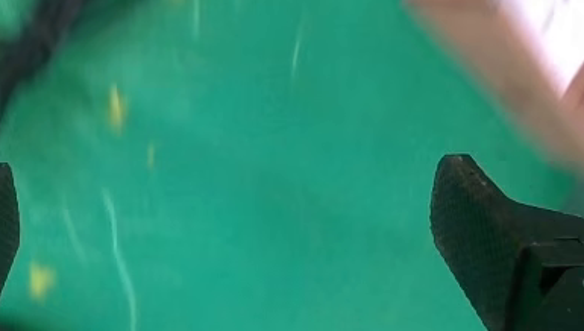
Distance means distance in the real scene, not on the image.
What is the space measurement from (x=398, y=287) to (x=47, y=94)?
9.85 inches

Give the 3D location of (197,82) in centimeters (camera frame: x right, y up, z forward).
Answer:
(-4.3, 3.7, 29.3)

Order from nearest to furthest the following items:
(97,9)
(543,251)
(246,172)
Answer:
(543,251)
(97,9)
(246,172)

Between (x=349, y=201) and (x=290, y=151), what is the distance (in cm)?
5.4

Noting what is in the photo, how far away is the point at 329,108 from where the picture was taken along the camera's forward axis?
13.56 inches

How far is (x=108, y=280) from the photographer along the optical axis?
0.297 m

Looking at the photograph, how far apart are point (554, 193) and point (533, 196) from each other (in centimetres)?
2.2

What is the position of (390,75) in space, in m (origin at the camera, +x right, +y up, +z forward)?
(0.050, 0.048, 0.362)

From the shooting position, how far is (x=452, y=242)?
0.151 meters

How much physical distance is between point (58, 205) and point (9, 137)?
38 millimetres

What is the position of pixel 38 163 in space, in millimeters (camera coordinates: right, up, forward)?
(-104, 1, 260)

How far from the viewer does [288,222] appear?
35.1 cm

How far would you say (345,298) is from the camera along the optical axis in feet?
1.294

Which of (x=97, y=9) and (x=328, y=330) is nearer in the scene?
(x=97, y=9)

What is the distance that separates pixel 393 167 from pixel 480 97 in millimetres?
71

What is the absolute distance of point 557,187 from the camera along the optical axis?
0.477 metres

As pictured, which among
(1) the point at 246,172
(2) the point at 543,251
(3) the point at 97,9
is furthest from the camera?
(1) the point at 246,172

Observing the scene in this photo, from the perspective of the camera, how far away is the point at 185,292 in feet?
1.067

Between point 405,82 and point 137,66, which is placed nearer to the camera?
point 137,66

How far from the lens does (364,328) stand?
1.349 feet

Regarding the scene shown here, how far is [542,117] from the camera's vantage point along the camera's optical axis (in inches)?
16.18

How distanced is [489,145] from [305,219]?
0.444 feet
